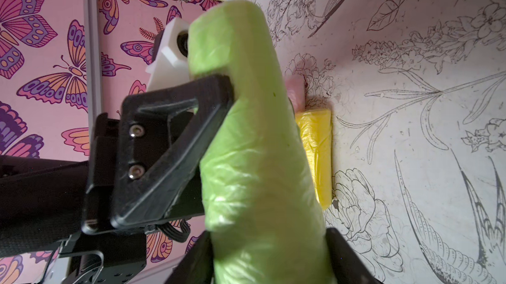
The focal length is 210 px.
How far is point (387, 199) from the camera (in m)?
0.25
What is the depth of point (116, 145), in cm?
12.6
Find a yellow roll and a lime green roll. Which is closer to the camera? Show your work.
Yellow roll: at (313, 120), depth ≈ 31.1 cm
Lime green roll: at (265, 223), depth ≈ 7.9 cm
Comparison: 7.9 < 31.1
Closer: lime green roll
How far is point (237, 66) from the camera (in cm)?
9.6
